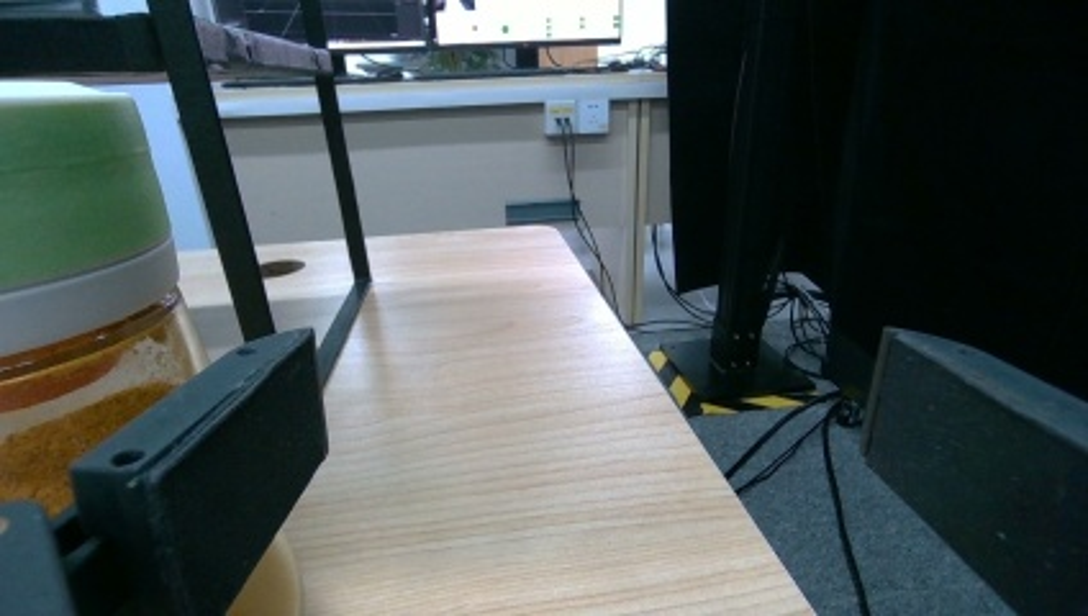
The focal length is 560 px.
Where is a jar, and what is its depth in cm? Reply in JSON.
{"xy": [101, 345], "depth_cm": 8.1}
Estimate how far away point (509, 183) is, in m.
1.350
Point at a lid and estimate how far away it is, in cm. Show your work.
Location: (85, 219)
Edge pixels: (84, 88), (84, 273)
Size in pixels = 273 - 88 = 185 px
True size: about 2.6 cm
Distance = focal length * true size / size in pixels = 560 * 2.6 / 185 = 7.9 cm
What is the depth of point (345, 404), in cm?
24.4
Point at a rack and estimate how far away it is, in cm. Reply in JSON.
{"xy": [152, 42], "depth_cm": 15.8}
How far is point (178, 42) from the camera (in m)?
0.154
